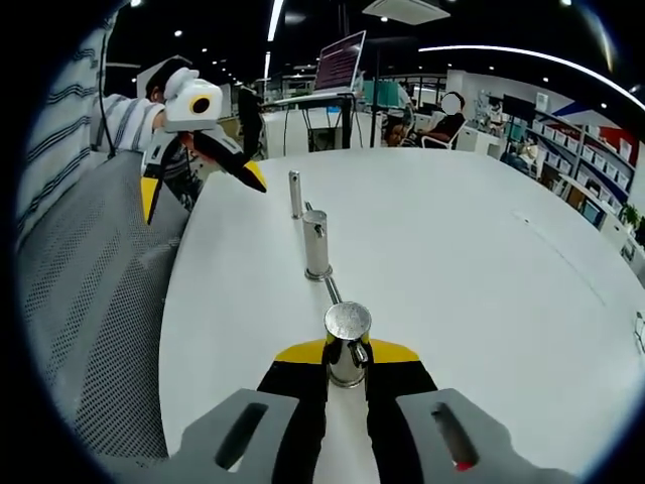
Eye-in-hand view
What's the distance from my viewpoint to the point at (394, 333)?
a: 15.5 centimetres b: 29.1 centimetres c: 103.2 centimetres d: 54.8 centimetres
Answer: a
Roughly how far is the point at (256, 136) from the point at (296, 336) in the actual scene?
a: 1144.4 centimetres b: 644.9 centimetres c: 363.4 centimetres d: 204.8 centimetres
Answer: c
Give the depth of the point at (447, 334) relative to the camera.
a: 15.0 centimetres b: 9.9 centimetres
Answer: a
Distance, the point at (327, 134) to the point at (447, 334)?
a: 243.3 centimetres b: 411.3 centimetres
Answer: a
